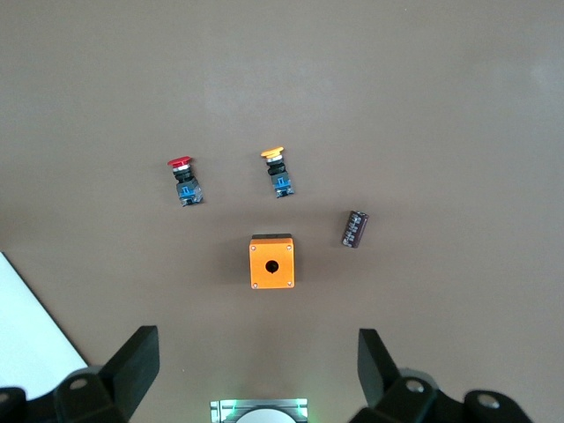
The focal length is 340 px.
Compute the distance from the fingertips to the red-capped button.
a. 345.4 centimetres
b. 174.5 centimetres
c. 88.1 centimetres
d. 44.5 centimetres
Answer: d.
I'd like the distance from the camera to the orange box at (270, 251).
a. 56.2 centimetres
b. 98.5 centimetres
Answer: a.
